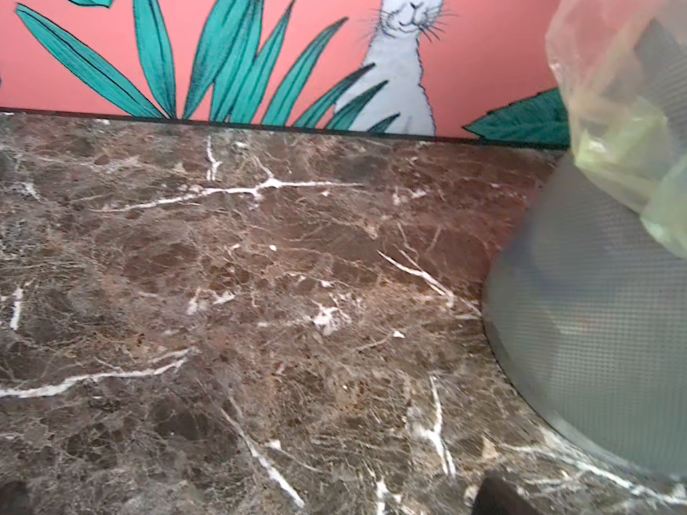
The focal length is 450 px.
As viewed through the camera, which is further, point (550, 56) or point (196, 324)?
point (196, 324)

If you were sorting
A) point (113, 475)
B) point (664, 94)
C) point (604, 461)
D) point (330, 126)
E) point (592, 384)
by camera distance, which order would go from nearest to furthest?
point (664, 94) < point (113, 475) < point (592, 384) < point (604, 461) < point (330, 126)

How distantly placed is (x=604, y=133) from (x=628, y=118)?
0.012 m

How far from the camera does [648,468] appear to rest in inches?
14.90

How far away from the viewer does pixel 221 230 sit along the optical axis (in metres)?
0.432

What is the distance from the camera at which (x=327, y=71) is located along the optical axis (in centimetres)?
53.7

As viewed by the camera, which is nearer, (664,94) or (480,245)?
(664,94)

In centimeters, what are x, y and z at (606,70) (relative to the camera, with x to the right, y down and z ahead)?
(13.8, -9.6, 28.0)

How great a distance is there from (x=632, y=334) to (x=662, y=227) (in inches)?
3.81

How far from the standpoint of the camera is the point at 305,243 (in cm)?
44.8

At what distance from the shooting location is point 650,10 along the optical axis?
0.793 feet

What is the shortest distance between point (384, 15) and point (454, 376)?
35.7 cm

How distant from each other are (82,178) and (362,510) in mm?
388

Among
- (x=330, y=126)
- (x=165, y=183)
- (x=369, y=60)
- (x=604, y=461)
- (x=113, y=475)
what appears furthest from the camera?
(x=330, y=126)

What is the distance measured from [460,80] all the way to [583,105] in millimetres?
310

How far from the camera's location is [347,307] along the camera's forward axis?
415 millimetres

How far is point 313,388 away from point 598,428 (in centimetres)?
20.1

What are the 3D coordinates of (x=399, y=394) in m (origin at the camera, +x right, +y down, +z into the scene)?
(0.040, 0.102, 0.378)

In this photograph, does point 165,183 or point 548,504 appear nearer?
point 548,504

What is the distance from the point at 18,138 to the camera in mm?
437

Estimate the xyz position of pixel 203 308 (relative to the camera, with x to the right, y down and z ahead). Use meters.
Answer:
(-0.125, 0.042, 0.378)

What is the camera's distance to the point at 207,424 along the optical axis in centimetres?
32.4

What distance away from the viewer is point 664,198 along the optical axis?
242 mm
